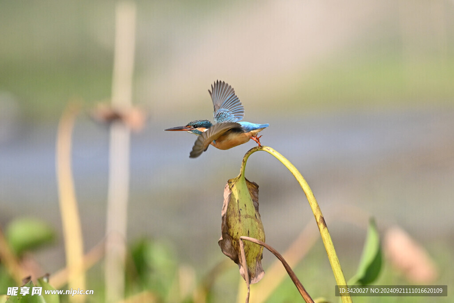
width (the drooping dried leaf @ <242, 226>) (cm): 6
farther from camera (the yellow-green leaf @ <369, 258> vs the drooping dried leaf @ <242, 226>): yellow-green leaf
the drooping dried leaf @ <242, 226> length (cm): 16
